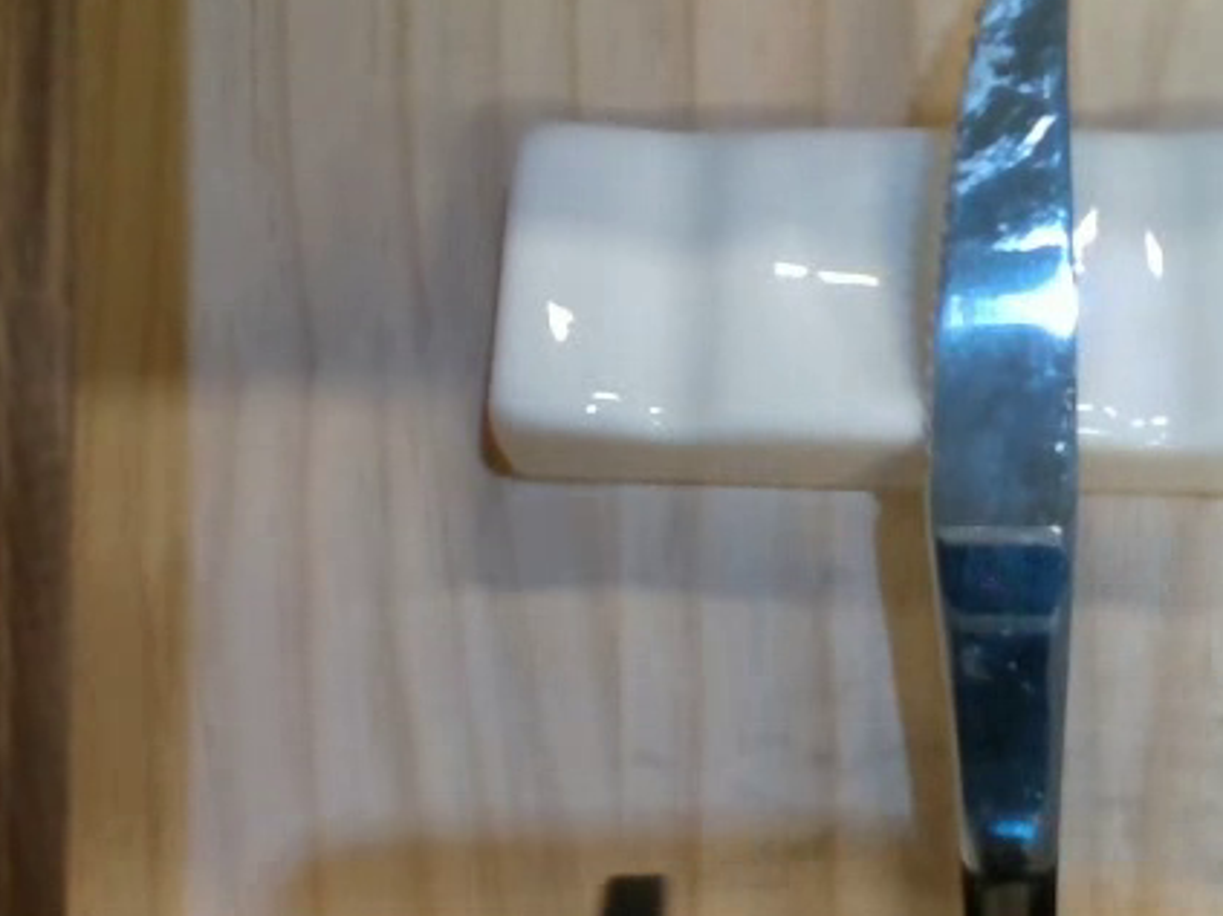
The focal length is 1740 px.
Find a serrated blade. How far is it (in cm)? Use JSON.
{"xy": [1001, 449], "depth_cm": 20.6}
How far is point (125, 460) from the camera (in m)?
0.231
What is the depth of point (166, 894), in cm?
22.5
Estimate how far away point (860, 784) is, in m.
0.221
